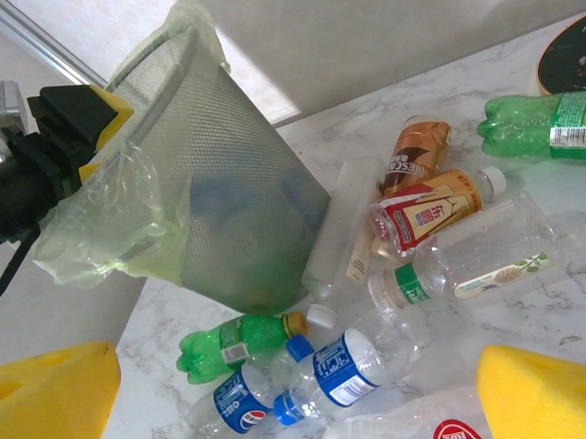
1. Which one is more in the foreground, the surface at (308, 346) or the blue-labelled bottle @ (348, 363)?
the blue-labelled bottle @ (348, 363)
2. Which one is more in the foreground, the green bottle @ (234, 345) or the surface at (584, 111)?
the surface at (584, 111)
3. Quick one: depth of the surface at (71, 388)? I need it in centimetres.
7.6 cm
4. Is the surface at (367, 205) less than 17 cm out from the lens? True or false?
false
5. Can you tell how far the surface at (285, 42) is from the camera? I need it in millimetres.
597 mm
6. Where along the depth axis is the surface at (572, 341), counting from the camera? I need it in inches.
11.1 in
